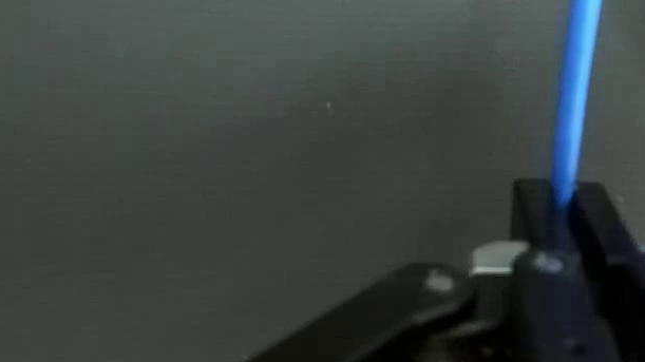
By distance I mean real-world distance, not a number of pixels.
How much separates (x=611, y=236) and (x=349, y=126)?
0.131 m

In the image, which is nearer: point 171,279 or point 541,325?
point 541,325

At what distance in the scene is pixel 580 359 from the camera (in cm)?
9.3

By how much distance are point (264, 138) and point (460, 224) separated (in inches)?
2.90

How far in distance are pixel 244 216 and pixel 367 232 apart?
0.044 meters

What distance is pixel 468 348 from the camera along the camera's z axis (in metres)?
0.121

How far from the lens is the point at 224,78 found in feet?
0.841

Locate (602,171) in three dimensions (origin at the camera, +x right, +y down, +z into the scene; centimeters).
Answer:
(9.4, -0.3, 25.0)

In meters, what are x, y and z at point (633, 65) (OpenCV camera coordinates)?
(0.098, -0.036, 0.232)

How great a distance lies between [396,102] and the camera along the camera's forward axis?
25.0 centimetres

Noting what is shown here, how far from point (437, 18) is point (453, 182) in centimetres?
5.7

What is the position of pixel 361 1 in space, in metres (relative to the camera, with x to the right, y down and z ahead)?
(0.012, -0.055, 0.237)

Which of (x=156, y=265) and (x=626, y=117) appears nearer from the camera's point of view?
(x=626, y=117)

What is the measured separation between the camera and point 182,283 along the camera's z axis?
29.7 cm

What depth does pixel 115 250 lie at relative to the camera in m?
0.295

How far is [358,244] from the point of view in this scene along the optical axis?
10.95 inches

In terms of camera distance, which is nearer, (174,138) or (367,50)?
(367,50)

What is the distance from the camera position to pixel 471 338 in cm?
12.0

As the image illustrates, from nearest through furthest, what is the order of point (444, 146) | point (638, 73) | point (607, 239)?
point (607, 239), point (638, 73), point (444, 146)

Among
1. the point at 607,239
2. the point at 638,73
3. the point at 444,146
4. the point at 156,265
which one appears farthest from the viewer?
the point at 156,265

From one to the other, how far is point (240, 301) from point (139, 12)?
0.367 feet

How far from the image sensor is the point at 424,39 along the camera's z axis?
9.41 inches

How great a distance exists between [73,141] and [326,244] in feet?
0.304
